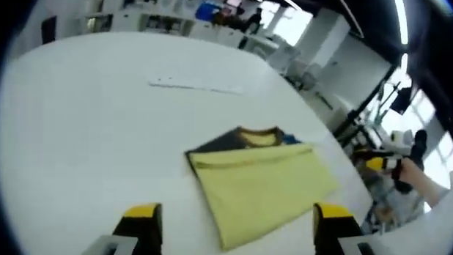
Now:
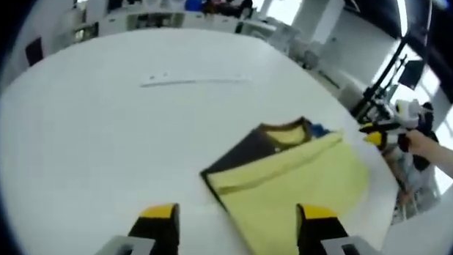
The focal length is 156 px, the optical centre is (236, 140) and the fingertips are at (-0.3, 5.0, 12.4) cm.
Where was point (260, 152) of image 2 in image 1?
[233, 146]
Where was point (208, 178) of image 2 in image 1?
[190, 156]
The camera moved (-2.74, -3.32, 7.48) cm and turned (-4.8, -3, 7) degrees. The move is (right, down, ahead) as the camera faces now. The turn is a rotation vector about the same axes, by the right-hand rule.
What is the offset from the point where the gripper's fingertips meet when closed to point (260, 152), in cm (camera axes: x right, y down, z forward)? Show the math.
In image 1: (233, 146)
Lens distortion: small
With the camera's turn undone = (233, 146) rotated by (4.8, 3, -7) degrees = (241, 133)
Parallax in x = 241 - 260 = -19 px
Pixels from centre = 241 - 236 = 5 px
Depth = (focal length * move right - pixels from centre * move ahead) / parallax = (156 * (-2.74) - 5 * 7.48) / (-19) = (-427.44 - 37.4) / (-19) = -464.84 / (-19) = 24.5 cm
Right of the camera = (x - centre x) * depth / focal length = (260 - 236) * 24.5 / 156 = 3.8 cm
Down from the camera = (y - centre y) * depth / focal length = (152 - 140) * 24.5 / 156 = 1.9 cm
Offset = (right, down, depth) - fingertips = (3.8, 1.9, 24.5) - (-0.3, 5.0, 12.4) = (4.1, -3.1, 12.1) cm
Between the fingers? no
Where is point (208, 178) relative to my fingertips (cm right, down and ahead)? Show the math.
In image 1: (190, 156)
Lens distortion: small
With the camera's turn undone = (190, 156) rotated by (4.8, 3, -7) degrees = (200, 148)
Parallax in y = 148 - 178 = -30 px
Pixels from centre = 148 - 140 = 8 px
Depth = (focal length * move down - pixels from centre * move ahead) / parallax = (156 * (-3.32) - 8 * 7.48) / (-30) = (-517.92 - 59.84) / (-30) = -577.76 / (-30) = 19.3 cm
Right of the camera: about -3.6 cm
Down from the camera: about 4.8 cm
Offset = (right, down, depth) - fingertips = (-3.6, 4.8, 19.3) - (-0.3, 5.0, 12.4) = (-3.3, -0.2, 6.9) cm
Between the fingers? no
